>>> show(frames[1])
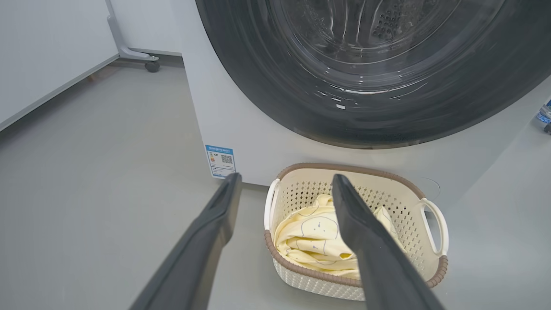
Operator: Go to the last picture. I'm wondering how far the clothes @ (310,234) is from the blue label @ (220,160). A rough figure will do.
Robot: 28 centimeters
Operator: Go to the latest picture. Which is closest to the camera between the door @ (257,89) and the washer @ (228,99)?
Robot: the door
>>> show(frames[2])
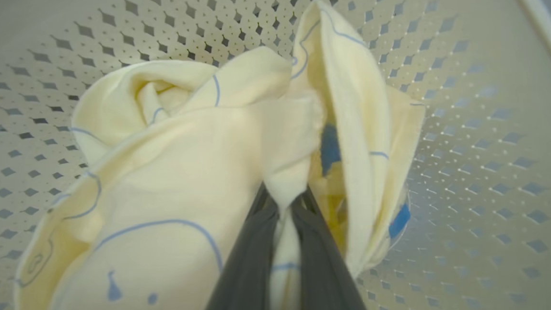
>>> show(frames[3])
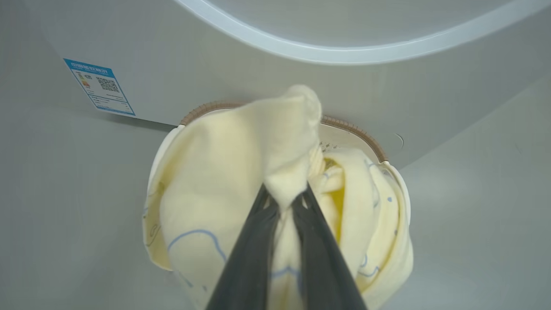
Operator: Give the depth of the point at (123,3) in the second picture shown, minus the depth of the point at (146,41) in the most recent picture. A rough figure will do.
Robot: -15 centimeters
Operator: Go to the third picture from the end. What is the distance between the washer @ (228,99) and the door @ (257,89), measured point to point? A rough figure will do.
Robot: 8 centimeters
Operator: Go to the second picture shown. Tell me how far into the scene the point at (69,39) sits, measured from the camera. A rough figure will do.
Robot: 13 centimeters
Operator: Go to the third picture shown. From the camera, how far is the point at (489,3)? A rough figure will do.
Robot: 21 centimeters
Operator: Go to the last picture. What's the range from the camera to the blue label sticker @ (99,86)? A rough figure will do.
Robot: 35 centimeters
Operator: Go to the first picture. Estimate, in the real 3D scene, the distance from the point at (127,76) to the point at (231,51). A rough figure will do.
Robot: 103 centimeters
